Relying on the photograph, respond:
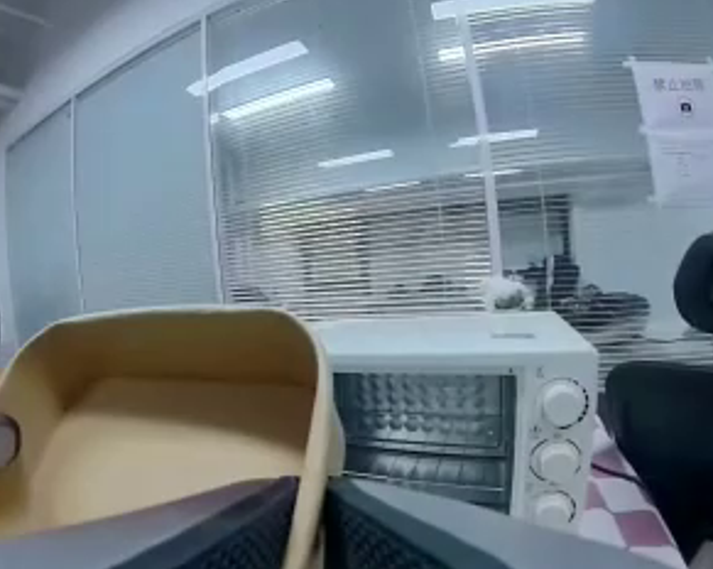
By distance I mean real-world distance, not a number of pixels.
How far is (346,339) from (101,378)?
1.174ft

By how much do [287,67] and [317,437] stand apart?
1.55 m

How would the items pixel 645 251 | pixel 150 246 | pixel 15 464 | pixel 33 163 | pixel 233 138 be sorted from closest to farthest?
pixel 15 464 → pixel 645 251 → pixel 233 138 → pixel 150 246 → pixel 33 163

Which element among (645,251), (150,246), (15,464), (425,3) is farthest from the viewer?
(150,246)

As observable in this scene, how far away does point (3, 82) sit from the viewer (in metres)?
2.10

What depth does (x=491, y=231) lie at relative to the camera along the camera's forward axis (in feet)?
3.76

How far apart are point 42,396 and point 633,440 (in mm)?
723

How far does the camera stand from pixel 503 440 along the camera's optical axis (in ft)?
1.92

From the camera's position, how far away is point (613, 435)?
1.869 ft

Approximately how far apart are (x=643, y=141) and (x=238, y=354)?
1.33 m

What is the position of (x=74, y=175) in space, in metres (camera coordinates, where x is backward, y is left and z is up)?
(-1.797, 1.653, 0.669)

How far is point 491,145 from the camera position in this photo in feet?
3.68

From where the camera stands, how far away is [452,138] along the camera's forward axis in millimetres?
1161

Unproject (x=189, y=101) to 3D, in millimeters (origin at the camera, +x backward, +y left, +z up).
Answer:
(-1494, 744, 843)

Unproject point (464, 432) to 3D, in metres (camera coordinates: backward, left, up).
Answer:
(-0.611, -0.192, -0.257)

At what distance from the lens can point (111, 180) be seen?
1.69 m

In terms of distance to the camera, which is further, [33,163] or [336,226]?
[33,163]

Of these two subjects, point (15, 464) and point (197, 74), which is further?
point (197, 74)

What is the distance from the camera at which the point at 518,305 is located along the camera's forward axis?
34.55 inches

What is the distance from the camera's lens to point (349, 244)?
51.40 inches

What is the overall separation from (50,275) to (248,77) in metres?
1.82

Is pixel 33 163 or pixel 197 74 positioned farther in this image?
pixel 33 163

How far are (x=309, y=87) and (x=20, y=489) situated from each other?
4.784 feet
